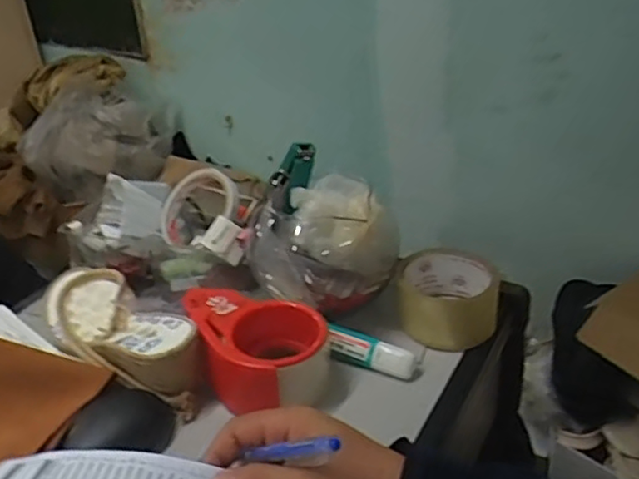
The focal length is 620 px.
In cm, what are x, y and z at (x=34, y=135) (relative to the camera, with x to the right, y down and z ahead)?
(-70.1, -25.7, 153.6)

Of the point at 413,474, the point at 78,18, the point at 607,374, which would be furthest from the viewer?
the point at 78,18

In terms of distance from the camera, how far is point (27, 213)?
1.540 metres

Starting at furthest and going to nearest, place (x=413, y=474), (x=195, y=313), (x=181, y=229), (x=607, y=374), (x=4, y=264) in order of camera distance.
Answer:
(x=4, y=264), (x=607, y=374), (x=181, y=229), (x=195, y=313), (x=413, y=474)

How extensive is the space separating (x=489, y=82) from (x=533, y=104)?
0.121 m

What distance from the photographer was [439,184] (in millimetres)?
1510

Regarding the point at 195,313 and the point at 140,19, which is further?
the point at 140,19

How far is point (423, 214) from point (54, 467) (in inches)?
50.38

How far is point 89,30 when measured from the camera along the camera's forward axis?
5.582 ft

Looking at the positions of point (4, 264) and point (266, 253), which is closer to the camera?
point (266, 253)

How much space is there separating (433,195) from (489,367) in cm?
97.2

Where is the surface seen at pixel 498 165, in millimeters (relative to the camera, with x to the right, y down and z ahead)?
(414, -172, 1442)

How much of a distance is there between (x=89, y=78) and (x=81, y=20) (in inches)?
13.80

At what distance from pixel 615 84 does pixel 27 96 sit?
1339mm

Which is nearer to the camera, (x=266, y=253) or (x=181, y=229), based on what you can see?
(x=266, y=253)

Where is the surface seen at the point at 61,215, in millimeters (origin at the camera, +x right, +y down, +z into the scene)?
(-643, -59, 1561)

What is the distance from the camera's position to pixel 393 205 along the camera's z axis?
153.8cm

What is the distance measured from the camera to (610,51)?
1182 millimetres

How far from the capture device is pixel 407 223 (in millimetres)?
1573

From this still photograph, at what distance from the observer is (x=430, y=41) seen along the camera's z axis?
1.199 m

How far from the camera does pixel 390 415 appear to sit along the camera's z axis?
507 mm

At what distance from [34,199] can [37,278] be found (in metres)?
0.386

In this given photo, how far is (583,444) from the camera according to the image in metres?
1.028
